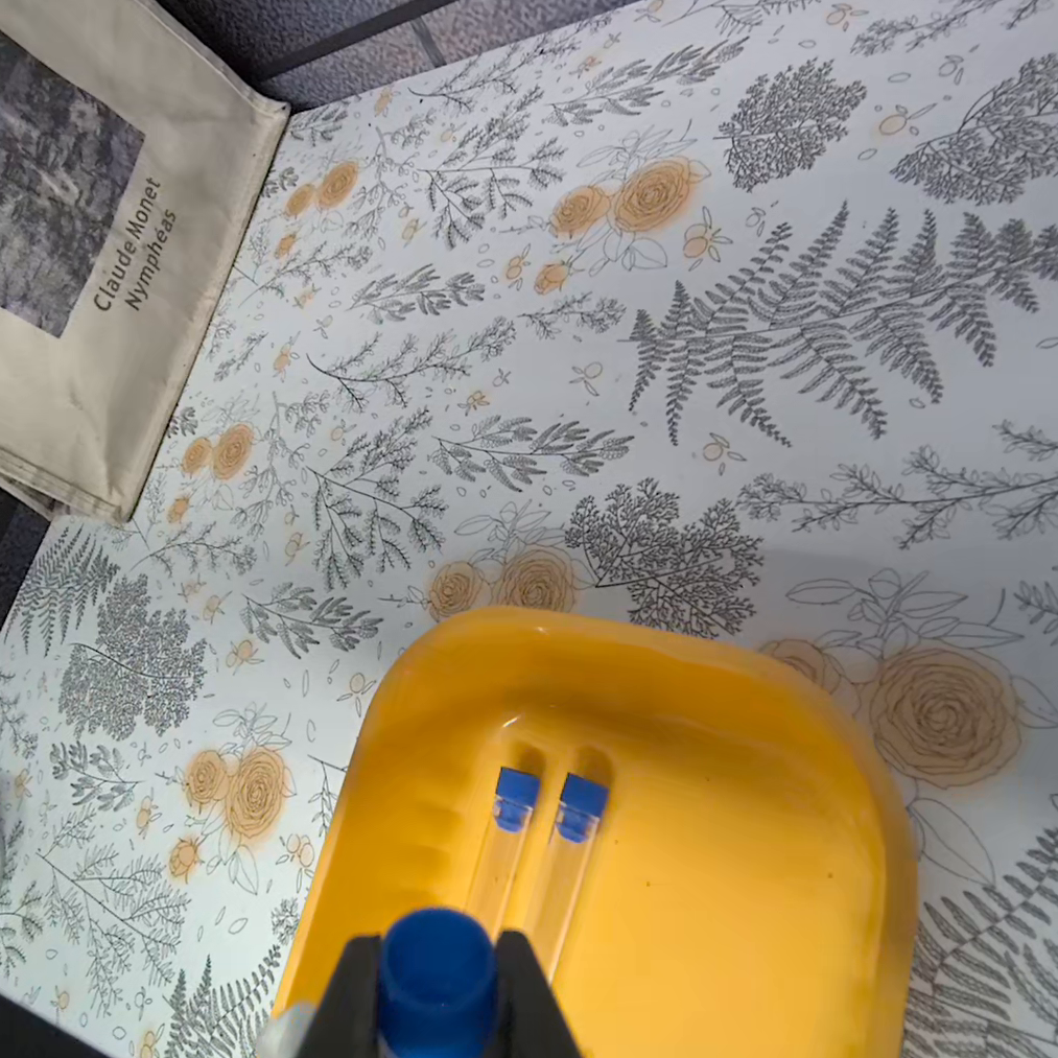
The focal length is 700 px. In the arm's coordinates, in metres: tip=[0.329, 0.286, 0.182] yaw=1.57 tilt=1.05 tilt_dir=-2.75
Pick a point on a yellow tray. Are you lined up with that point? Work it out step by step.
Yellow tray: at (733, 970)
Where the gripper would land if lowered straight down: (725, 967)
Offset right in the picture ~ 0.002 m
Offset up in the picture ~ -0.001 m
Picture right, in the arm's axes = (cos(yaw), sin(yaw)) = (cos(1.57), sin(1.57)) = (0.001, 1.000)
Picture up, in the arm's axes = (-sin(yaw), cos(yaw)) = (-1.000, 0.001)
Move = offset right * picture right + offset up * picture up = 0.002 * (0.001, 1.000) + (-0.001) * (-1.000, 0.001) = (0.001, 0.002) m
New position = tip + move = (0.329, 0.286) + (0.001, 0.002) = (0.330, 0.288) m
Length of the move = sqrt(0.001**2 + 0.002**2) = 0.002 m
Lined up (within 0.02 m)? 0.002 < 0.02, so yes
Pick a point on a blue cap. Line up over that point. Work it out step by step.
Blue cap: at (441, 979)
Where the gripper would land if lowered straight down: (725, 967)
Offset right in the picture ~ 0.007 m (measured in the arm's xy plane; from this camera angle, the point appears left of the landing spot)
Offset up in the picture ~ -0.001 m
Picture right, in the arm's axes = (cos(yaw), sin(yaw)) = (cos(1.57), sin(1.57)) = (0.001, 1.000)
Picture up, in the arm's axes = (-sin(yaw), cos(yaw)) = (-1.000, 0.001)
Move = offset right * picture right + offset up * picture up = 0.007 * (0.001, 1.000) + (-0.001) * (-1.000, 0.001) = (0.001, 0.007) m
New position = tip + move = (0.329, 0.286) + (0.001, 0.007) = (0.330, 0.293) m
Length of the move = sqrt(0.001**2 + 0.007**2) = 0.007 m
Lined up before moving (within 0.02 m)? 0.007 < 0.02, so yes
